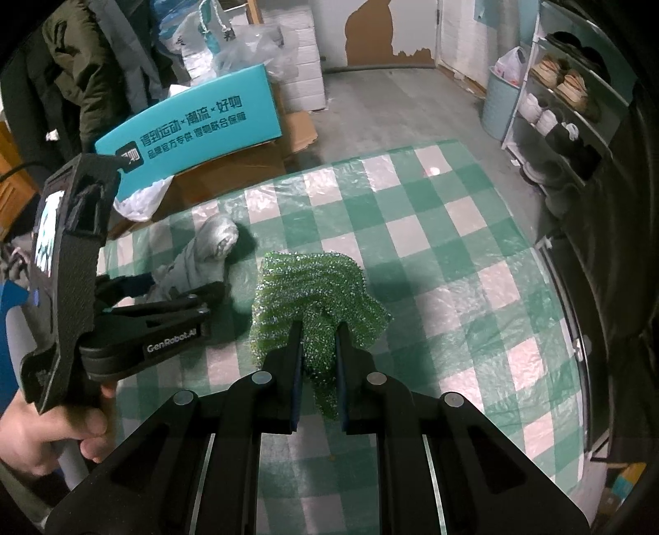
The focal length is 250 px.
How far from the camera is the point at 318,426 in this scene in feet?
0.531

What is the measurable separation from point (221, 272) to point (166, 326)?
0.089 meters

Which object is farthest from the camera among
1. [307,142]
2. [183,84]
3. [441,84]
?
[441,84]

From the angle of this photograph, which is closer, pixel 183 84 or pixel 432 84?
pixel 183 84

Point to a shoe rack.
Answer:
(569, 107)

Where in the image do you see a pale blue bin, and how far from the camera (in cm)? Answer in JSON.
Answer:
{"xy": [501, 107], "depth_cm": 64.0}

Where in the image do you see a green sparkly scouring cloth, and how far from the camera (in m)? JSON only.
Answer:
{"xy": [313, 288], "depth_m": 0.131}

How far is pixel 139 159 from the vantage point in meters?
0.337

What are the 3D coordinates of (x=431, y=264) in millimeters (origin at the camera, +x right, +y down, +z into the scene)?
(93, -1, 197)

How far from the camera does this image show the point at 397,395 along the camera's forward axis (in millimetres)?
66

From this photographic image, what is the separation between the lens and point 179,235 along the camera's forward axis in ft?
0.770

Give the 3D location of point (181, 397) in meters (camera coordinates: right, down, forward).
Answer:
(-0.042, 0.040, 0.062)

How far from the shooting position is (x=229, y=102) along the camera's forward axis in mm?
323

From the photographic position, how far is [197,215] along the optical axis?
0.775ft

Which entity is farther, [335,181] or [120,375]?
[335,181]

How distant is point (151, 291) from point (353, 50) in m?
1.522

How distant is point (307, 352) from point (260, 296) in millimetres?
39

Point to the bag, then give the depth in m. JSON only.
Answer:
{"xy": [206, 251], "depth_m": 0.186}

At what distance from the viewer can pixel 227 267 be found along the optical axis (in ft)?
0.737

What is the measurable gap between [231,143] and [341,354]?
1.304ft

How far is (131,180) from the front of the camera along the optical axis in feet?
1.167
